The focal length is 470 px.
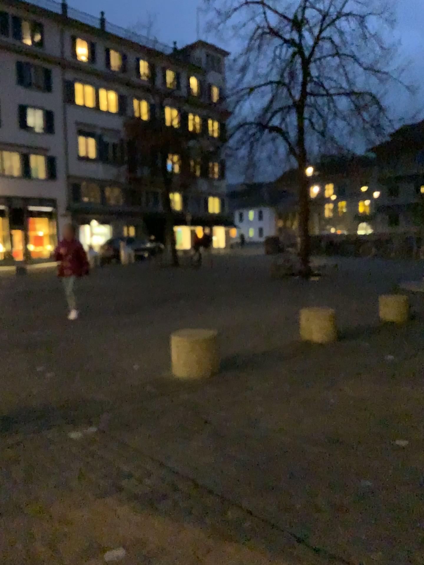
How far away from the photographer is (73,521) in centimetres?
229

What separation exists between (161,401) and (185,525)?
1.81 metres

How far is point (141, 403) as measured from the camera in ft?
13.1

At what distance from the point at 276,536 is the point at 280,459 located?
0.79m

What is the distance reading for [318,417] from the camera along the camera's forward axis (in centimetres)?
368

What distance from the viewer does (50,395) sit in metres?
4.16

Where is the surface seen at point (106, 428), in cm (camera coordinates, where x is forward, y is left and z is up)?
(344, 76, -110)

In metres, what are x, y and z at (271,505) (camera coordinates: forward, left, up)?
(2.45, -0.31, -1.18)

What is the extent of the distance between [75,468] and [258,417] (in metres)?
1.46

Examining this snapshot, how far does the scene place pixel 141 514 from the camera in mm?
2346

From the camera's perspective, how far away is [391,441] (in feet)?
10.6

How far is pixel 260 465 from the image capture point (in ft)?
9.45

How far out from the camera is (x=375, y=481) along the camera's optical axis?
2703 millimetres

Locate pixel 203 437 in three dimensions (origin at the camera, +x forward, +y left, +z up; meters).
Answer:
(3.31, 0.06, -1.12)

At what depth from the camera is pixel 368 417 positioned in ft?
12.0
